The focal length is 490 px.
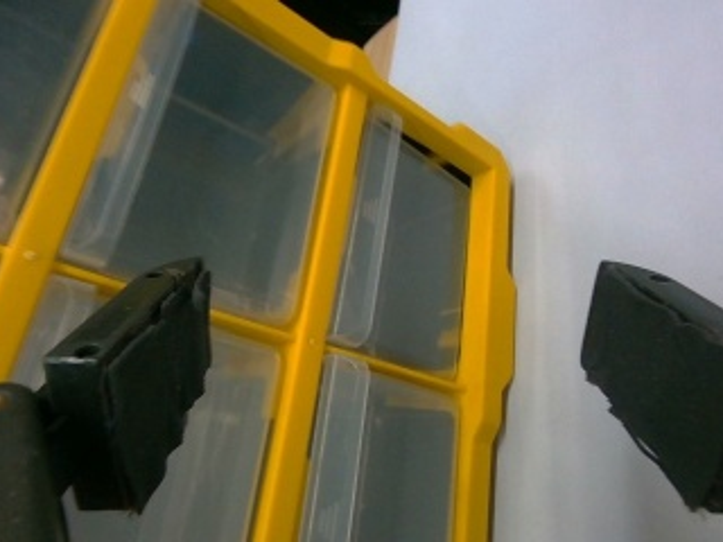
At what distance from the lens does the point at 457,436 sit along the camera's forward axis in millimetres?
229

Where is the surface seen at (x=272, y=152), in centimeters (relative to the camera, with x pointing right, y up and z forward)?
(-3.7, 4.9, 20.1)

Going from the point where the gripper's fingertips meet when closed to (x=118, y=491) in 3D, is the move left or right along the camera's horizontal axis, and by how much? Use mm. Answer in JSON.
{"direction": "left", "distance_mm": 42}

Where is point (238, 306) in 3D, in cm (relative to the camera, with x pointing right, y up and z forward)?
(-4.5, -1.3, 17.7)

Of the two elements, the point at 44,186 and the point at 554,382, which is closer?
the point at 44,186

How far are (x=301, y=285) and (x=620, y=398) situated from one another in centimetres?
12.5

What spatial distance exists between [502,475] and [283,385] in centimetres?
12.2

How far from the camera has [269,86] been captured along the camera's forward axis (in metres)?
0.207

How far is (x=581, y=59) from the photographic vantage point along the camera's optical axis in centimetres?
27.5

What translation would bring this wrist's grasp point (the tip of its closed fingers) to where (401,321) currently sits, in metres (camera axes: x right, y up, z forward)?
(0.010, -0.015, 0.109)

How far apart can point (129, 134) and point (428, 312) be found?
0.148 m

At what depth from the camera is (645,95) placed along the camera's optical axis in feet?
0.781

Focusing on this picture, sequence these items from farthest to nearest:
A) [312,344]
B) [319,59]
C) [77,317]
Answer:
[319,59] > [312,344] > [77,317]

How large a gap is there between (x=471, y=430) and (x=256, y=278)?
0.122 m

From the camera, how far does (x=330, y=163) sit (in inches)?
8.34

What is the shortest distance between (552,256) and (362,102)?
0.399 feet

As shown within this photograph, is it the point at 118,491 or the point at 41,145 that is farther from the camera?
the point at 41,145

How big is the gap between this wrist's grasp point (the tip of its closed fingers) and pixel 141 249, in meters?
0.093

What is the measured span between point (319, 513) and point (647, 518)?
0.398 ft

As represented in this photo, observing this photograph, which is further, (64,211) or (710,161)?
(710,161)

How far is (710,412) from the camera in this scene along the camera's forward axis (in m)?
0.072

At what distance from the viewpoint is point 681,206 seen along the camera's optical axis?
8.21 inches

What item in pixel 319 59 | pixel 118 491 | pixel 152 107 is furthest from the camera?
pixel 319 59

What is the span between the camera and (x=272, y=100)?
207 millimetres

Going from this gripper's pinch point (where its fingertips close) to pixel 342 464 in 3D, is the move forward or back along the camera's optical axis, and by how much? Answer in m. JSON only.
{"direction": "forward", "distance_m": 0.062}

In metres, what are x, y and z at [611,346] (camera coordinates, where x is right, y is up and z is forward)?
(0.047, -0.014, 0.094)

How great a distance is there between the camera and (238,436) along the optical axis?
0.553ft
